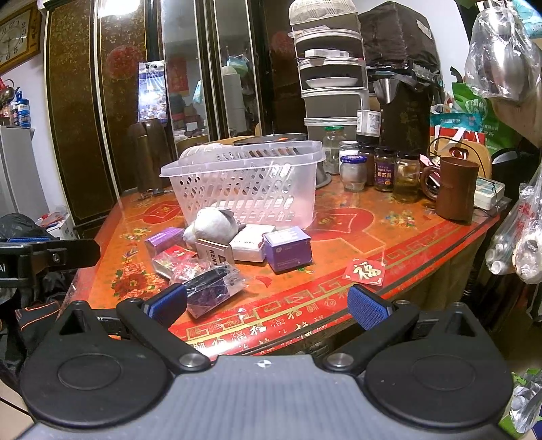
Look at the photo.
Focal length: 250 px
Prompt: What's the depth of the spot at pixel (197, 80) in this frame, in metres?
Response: 1.214

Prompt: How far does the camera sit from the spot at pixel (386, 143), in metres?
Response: 0.587

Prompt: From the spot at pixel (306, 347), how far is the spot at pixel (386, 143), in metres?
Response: 0.561

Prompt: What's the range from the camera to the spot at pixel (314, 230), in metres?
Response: 0.423

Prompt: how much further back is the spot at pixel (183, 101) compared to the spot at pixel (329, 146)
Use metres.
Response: 0.505

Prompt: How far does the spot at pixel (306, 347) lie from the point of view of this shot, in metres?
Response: 0.233

